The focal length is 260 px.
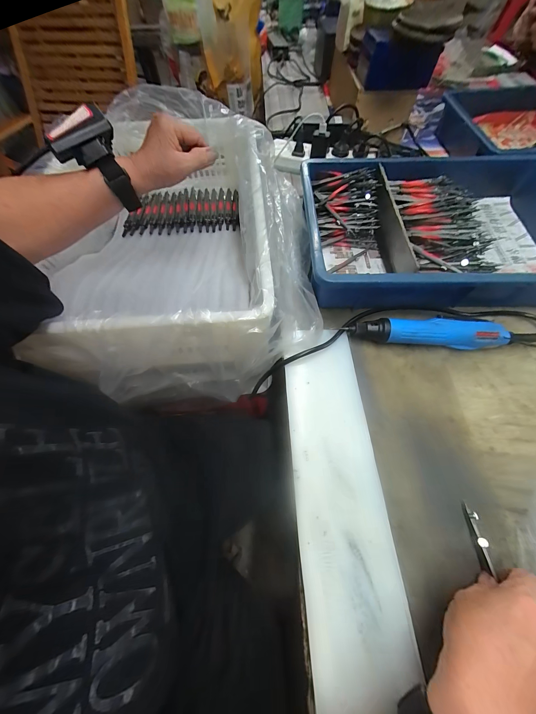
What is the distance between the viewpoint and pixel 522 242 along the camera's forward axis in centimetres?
45.6

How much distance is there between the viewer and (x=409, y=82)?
510 millimetres

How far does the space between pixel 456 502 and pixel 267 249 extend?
355mm

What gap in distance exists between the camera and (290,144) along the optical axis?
55.0 centimetres

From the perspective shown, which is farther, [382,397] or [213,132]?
[213,132]

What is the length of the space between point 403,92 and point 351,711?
35.74 inches

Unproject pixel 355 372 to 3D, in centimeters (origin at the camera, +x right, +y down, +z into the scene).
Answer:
(11.7, 2.1, 34.3)

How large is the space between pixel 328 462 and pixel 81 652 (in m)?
0.232

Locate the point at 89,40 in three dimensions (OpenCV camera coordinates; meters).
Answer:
(-0.689, -1.223, 0.987)

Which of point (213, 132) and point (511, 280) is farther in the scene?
point (213, 132)

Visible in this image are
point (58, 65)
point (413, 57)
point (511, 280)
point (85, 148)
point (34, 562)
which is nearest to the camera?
point (34, 562)

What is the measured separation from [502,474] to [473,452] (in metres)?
0.035

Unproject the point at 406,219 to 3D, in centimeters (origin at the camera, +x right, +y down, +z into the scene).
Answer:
(21.7, -21.6, 40.0)

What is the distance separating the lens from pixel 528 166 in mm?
445

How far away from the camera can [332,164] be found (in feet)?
1.487

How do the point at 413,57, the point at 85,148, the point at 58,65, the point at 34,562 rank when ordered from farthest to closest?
the point at 58,65
the point at 413,57
the point at 85,148
the point at 34,562

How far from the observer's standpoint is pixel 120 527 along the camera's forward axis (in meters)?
0.187

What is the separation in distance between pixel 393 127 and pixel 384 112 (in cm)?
4.5

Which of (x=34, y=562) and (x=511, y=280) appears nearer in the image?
(x=34, y=562)

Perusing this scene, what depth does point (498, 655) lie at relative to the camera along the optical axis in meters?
0.169

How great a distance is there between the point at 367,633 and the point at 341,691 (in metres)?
0.043

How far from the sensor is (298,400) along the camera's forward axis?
12.74 inches

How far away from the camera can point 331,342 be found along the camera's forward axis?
352 mm
